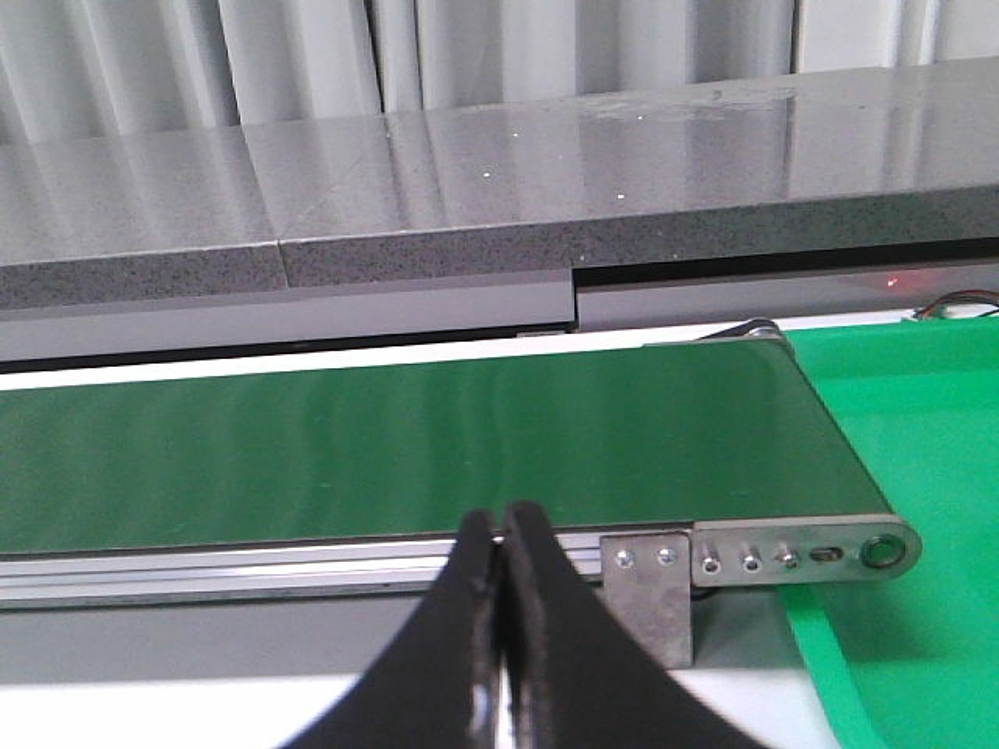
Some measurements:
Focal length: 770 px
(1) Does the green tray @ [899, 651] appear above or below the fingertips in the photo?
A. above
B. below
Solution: B
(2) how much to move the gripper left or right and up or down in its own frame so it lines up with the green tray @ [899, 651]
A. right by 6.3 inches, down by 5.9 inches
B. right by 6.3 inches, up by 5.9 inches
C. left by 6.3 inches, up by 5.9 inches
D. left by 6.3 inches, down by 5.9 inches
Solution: A
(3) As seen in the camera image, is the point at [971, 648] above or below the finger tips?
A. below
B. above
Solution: A
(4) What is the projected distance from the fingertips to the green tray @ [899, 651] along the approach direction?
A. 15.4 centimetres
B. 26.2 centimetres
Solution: A
